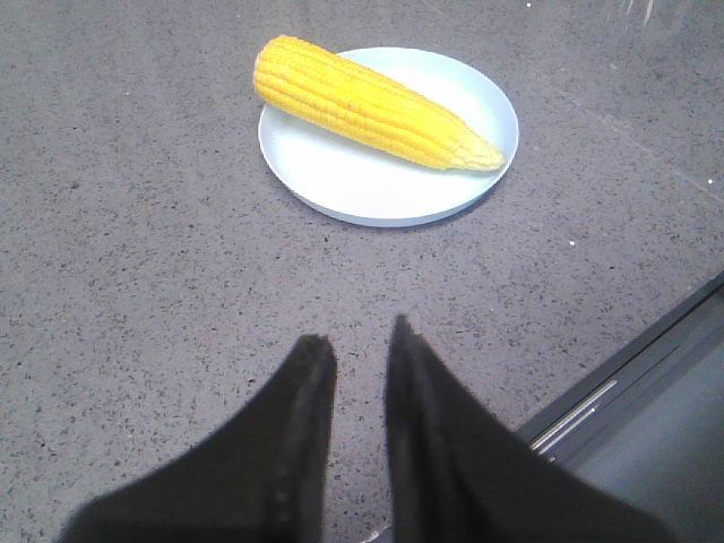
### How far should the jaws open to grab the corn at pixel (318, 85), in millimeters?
45 mm

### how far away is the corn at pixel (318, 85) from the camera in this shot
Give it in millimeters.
368 mm

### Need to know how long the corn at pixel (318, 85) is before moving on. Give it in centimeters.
17.9 cm

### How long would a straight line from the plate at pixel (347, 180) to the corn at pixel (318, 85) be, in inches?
2.6 in

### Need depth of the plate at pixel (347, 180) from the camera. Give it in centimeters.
38.0 cm

